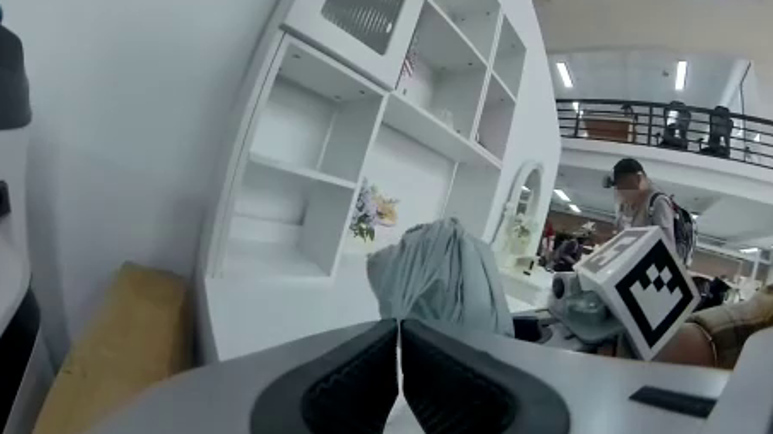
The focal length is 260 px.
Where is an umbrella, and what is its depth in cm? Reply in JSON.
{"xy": [440, 279], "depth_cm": 15.5}
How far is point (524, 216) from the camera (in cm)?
162.1
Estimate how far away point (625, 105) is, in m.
3.604
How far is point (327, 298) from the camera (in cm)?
51.8
